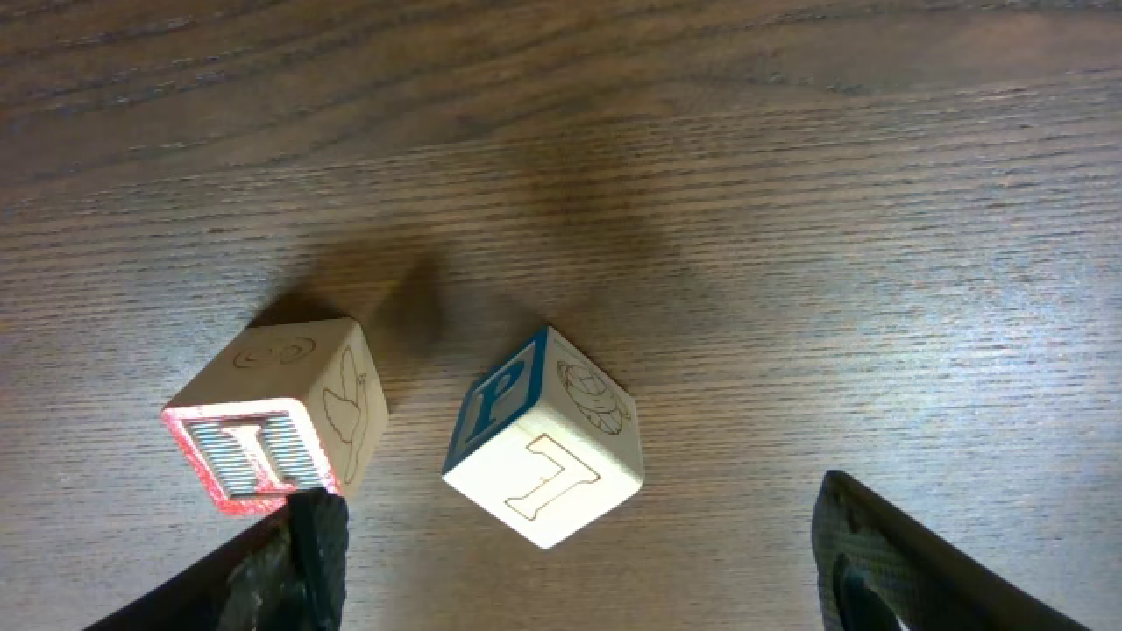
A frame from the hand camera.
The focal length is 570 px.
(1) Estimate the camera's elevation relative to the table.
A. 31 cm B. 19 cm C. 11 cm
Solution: C
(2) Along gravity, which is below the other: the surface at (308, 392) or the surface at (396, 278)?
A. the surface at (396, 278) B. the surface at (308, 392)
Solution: A
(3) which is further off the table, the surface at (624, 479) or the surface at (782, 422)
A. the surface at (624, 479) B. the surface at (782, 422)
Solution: A
